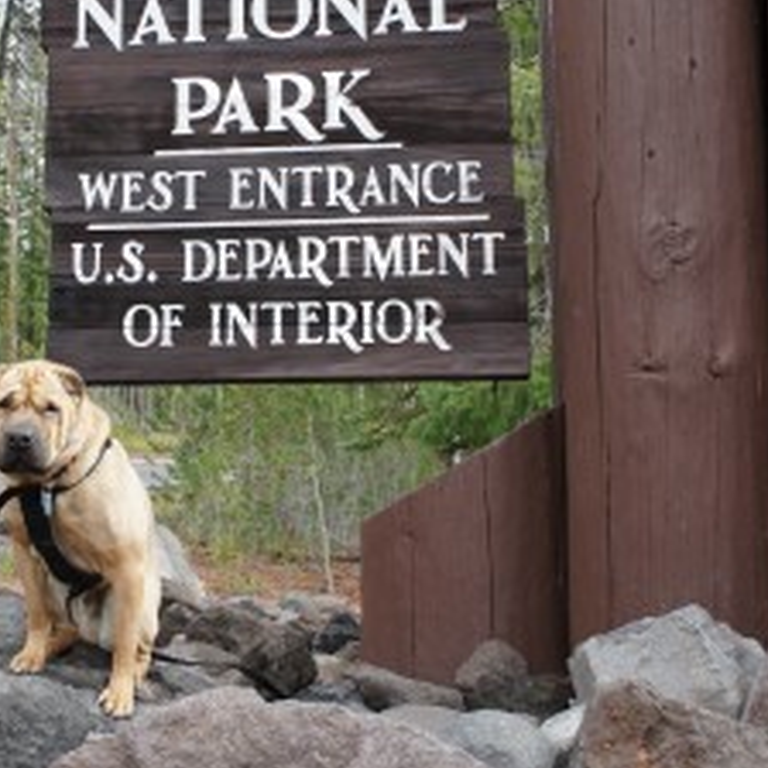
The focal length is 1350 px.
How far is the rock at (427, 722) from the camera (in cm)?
310.9
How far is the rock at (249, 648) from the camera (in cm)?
363.0
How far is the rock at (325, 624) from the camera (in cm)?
467.6
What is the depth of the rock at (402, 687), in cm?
352.5
